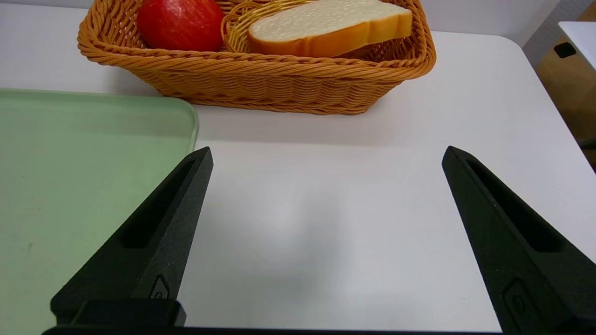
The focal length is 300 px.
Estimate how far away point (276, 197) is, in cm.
27.3
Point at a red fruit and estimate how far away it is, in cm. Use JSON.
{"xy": [179, 23], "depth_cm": 26.8}
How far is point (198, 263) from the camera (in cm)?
23.5
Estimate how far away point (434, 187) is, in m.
0.291
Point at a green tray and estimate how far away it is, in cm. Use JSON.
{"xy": [94, 147], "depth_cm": 28.6}
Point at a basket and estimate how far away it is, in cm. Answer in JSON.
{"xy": [276, 83], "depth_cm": 27.1}
